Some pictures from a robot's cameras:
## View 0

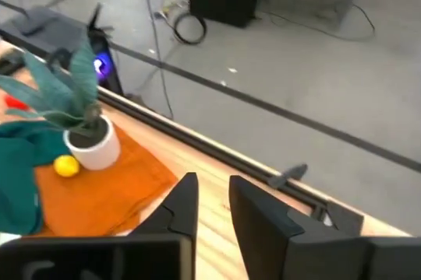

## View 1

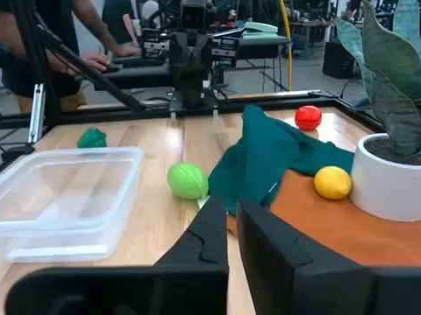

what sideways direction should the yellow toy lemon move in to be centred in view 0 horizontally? right
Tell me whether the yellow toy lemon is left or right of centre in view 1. right
